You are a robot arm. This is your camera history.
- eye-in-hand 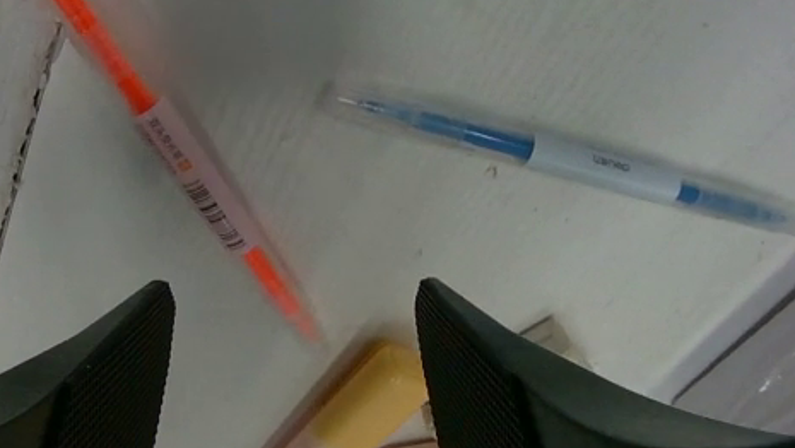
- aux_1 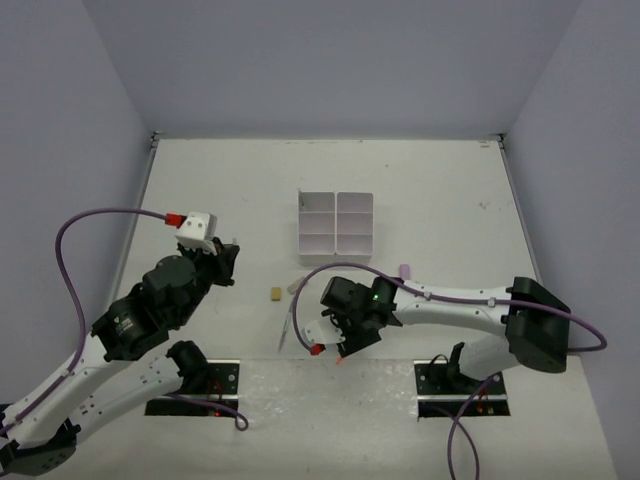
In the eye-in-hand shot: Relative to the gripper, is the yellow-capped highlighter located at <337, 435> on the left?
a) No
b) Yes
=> a) No
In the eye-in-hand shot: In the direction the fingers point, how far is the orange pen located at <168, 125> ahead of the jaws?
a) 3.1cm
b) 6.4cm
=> a) 3.1cm
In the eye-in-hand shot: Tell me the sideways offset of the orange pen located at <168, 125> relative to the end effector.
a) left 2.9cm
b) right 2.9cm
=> a) left 2.9cm
